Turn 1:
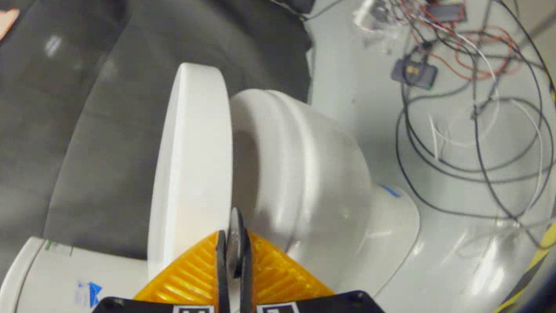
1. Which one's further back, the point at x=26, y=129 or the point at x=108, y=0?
the point at x=108, y=0
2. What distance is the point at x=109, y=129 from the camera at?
59.5 cm
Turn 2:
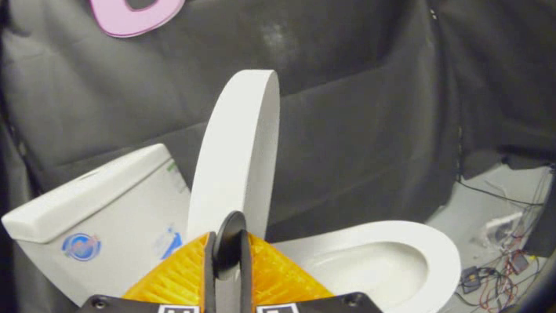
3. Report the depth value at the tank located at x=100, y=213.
25.4 cm
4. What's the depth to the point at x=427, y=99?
82.5 cm
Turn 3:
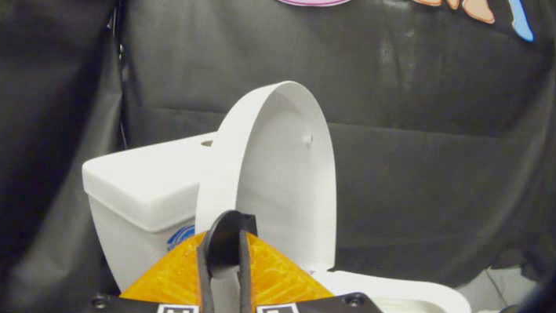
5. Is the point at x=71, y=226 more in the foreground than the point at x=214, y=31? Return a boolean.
true
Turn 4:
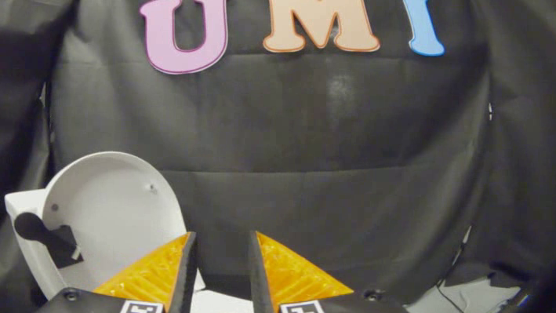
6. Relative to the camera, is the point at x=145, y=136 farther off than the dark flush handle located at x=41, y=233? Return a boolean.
true
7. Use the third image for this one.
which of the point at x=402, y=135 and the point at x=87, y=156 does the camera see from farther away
the point at x=402, y=135
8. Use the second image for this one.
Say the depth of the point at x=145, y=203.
34.0 cm
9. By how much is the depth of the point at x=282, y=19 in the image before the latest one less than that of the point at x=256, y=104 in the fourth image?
14.4 cm
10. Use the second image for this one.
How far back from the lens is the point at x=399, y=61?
77.5 cm
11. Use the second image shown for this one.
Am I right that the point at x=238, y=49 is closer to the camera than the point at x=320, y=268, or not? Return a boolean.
false
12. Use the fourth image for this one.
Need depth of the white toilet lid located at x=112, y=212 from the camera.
38.1 cm
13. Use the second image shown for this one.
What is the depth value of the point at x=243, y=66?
63.7 cm
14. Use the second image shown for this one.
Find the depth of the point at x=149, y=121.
60.6 cm
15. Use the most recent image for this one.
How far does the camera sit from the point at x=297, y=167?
72.2 cm
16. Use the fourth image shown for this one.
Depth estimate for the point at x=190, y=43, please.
64.1 cm
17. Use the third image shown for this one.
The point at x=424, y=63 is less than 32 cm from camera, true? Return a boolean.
false
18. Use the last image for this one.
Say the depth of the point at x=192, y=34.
63.5 cm
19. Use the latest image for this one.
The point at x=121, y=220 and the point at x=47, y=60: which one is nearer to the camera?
the point at x=121, y=220
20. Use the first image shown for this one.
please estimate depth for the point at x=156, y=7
64.7 cm
